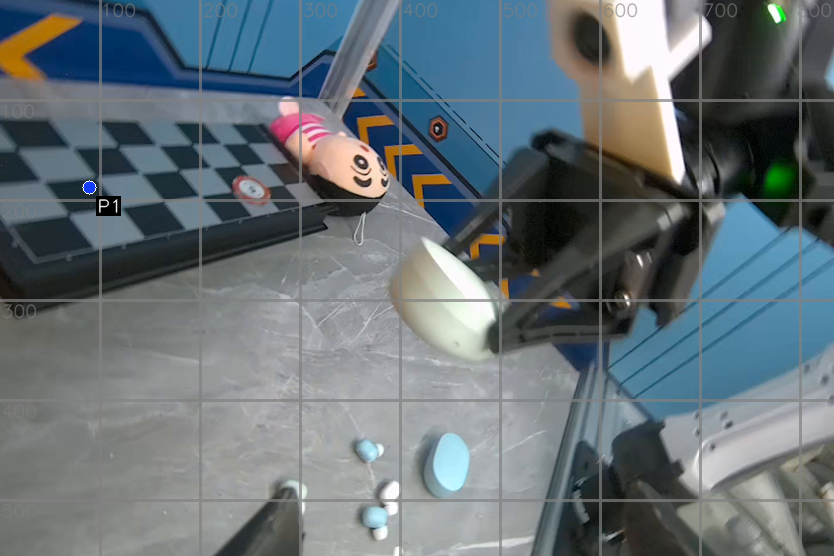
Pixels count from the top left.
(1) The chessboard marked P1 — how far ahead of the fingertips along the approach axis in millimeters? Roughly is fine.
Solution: ~284 millimeters
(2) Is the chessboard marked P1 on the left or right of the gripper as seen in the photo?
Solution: left
